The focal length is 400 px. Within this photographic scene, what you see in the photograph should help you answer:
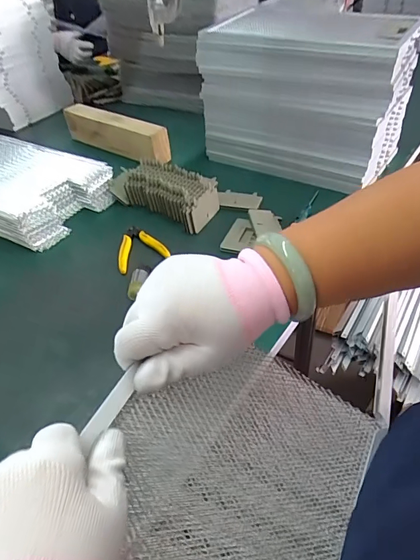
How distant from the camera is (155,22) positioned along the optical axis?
488 millimetres

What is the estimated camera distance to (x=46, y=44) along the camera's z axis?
108.2 cm

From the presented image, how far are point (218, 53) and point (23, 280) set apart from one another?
48.6 cm

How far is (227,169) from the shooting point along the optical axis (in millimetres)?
855

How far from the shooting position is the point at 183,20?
94.3cm

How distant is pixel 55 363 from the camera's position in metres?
0.50

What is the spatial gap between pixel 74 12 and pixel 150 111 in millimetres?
739

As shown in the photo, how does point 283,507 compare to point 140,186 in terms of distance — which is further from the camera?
point 140,186

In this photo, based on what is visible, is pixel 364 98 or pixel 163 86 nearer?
pixel 364 98

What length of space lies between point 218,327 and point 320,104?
54.2 centimetres

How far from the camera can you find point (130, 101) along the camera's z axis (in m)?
1.17

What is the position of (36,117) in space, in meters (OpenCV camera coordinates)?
(-0.423, -0.391, 1.092)

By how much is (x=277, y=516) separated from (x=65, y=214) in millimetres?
626

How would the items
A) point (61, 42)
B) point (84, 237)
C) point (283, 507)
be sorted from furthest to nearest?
point (61, 42)
point (84, 237)
point (283, 507)

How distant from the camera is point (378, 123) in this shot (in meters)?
0.64

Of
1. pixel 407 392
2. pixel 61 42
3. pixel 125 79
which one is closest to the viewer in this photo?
pixel 407 392

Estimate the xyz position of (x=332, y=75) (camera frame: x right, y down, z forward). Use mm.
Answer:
(187, -304, 638)

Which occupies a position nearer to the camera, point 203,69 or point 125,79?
point 203,69

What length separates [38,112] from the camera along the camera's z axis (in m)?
1.09

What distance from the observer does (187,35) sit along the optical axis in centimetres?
98.1

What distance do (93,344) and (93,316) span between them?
55 mm

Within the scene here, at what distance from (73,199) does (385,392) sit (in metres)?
0.62

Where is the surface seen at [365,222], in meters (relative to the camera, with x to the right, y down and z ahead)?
(0.113, -0.041, 0.292)
